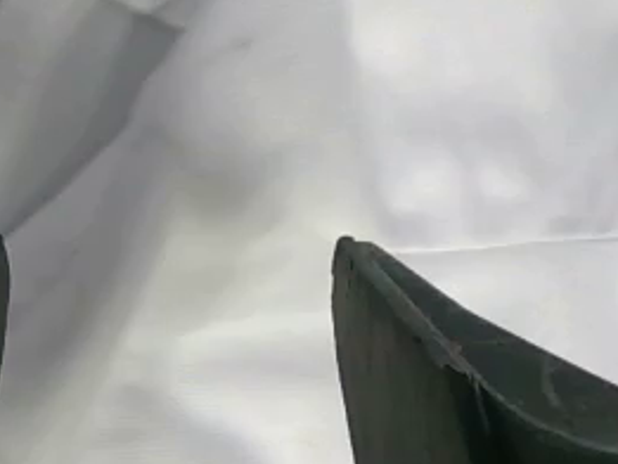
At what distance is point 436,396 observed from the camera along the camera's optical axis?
97mm

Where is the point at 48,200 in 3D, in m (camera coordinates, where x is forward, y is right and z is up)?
(0.175, -0.050, 0.006)

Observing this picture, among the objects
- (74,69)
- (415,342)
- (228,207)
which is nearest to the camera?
(415,342)

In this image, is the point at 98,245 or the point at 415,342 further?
the point at 98,245

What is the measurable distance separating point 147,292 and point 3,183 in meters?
0.04

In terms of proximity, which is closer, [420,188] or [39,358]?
[39,358]

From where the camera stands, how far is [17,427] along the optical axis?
0.19 meters

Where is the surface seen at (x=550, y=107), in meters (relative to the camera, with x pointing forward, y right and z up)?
(0.232, 0.058, 0.030)

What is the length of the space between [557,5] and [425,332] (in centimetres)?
13.9

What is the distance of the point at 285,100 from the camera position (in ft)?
0.64

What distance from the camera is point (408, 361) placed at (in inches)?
4.28

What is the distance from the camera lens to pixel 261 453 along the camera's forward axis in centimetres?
22.5

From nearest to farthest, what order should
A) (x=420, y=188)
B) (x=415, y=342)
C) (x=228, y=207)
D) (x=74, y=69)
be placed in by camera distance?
(x=415, y=342) < (x=74, y=69) < (x=228, y=207) < (x=420, y=188)

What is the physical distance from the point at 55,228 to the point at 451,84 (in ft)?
0.31

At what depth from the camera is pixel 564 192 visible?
245 millimetres

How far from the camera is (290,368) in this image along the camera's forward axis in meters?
0.22

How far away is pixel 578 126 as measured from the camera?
0.784 ft

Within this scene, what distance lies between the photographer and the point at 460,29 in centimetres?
21.0

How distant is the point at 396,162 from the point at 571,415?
0.13 m

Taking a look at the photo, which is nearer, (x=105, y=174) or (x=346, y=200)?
(x=105, y=174)

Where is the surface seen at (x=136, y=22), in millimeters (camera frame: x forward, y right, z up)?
(169, -32, 39)

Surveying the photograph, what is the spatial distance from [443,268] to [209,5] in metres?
0.09

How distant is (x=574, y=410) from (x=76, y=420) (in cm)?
13.4
